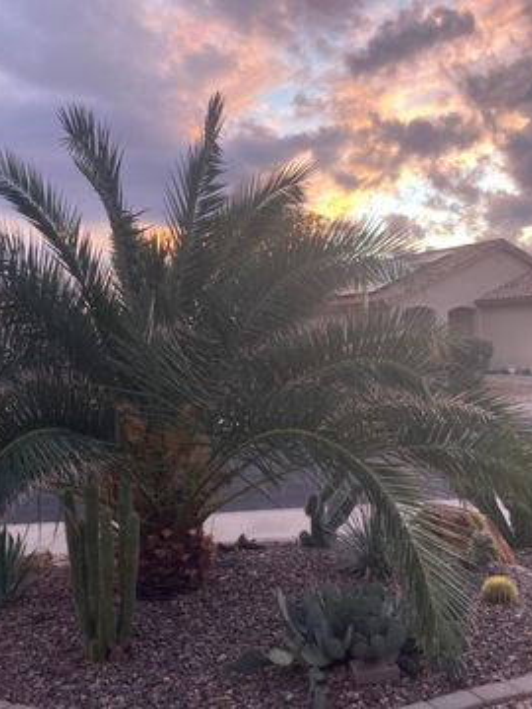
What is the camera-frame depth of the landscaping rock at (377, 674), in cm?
426.2
